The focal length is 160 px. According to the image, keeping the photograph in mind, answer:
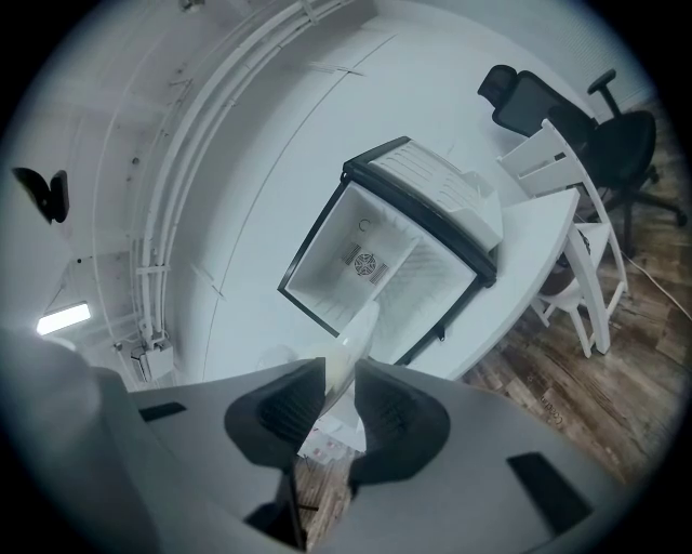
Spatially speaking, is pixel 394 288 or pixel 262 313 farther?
pixel 262 313

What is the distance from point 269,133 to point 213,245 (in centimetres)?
123.9

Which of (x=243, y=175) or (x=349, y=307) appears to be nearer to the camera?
(x=349, y=307)

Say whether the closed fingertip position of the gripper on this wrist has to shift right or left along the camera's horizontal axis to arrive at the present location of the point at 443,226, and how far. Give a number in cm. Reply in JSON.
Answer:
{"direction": "right", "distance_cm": 24.2}

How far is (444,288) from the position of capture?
0.457m

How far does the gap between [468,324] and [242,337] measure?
1895 mm

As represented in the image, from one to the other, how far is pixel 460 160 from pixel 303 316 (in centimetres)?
160.3

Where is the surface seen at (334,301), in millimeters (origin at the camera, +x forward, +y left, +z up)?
(615, 25, -90)

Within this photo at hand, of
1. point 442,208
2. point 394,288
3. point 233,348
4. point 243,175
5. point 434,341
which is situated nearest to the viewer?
point 442,208

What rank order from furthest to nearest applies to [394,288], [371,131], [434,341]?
[371,131] → [394,288] → [434,341]

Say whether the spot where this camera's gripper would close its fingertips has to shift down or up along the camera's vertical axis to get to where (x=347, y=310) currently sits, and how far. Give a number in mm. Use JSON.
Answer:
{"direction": "down", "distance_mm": 71}

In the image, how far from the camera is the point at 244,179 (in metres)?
1.246

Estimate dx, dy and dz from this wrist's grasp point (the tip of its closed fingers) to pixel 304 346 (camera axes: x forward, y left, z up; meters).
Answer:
(1.233, 0.312, -0.548)

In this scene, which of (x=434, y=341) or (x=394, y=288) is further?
(x=394, y=288)

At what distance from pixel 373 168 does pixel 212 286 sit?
197.8 centimetres

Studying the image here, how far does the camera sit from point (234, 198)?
1.307 metres

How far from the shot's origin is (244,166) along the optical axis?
1.223 metres

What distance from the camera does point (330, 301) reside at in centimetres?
59.6

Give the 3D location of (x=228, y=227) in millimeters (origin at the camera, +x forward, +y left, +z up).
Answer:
(1374, 1096, 488)

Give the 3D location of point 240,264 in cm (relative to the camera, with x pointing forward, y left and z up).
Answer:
(139.5, 94.6, 12.4)

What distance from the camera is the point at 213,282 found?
1550mm

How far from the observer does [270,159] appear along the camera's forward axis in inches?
45.34

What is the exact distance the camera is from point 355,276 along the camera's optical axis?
651 millimetres

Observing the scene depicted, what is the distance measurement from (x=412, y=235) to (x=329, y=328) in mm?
380

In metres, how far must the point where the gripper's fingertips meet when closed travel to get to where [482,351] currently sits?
0.357

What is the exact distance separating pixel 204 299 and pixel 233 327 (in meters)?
0.556

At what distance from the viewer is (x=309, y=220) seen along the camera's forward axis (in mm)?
1149
